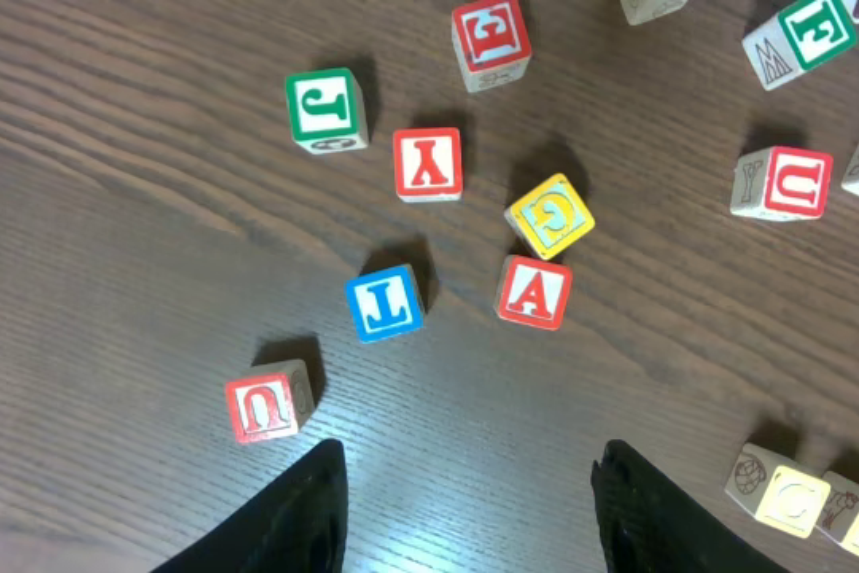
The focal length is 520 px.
Packing a shelf left to right in the order shown in the photo, does the yellow cube at (548, 215) go in after or before the blue-faced cube at (385, 301)?
a: after
b: before
a
In the horizontal range covered by the yellow cube at (548, 215) and the blue-faced cube at (385, 301), is the blue-faced cube at (385, 301) at the left or right end?
a: right
b: left
b
